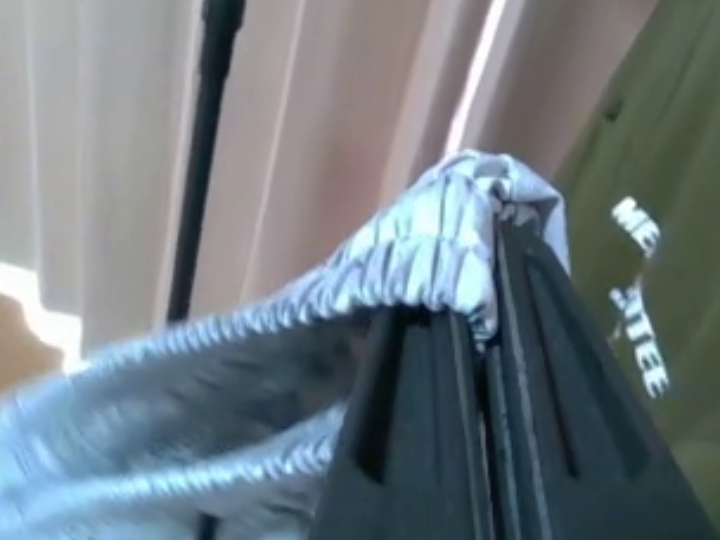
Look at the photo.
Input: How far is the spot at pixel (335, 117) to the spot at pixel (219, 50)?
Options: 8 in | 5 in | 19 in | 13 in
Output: 5 in
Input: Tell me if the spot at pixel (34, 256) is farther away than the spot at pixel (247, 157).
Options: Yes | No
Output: Yes
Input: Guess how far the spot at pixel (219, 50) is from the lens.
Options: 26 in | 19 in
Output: 26 in
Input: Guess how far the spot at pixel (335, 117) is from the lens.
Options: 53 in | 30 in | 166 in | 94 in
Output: 30 in
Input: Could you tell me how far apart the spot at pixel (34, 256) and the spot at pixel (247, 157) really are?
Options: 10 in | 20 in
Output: 20 in
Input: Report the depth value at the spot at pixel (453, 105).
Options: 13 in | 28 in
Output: 28 in
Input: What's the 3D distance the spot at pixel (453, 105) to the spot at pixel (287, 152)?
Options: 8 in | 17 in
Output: 8 in
